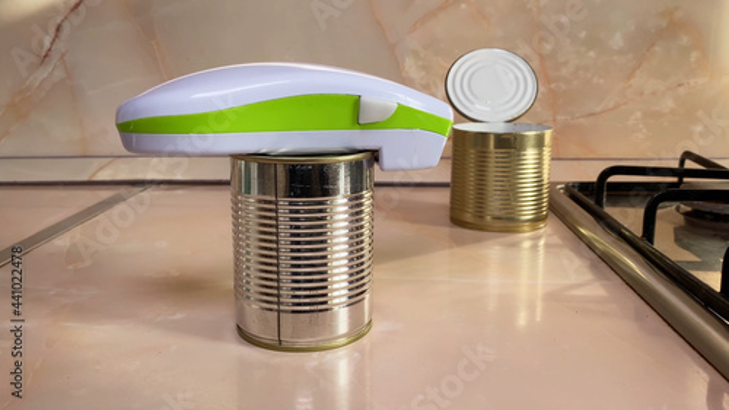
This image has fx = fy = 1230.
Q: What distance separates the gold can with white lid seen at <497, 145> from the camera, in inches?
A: 36.0 in.
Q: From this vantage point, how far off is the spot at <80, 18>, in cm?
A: 113.5 cm.
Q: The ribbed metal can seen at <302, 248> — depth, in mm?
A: 649 mm.
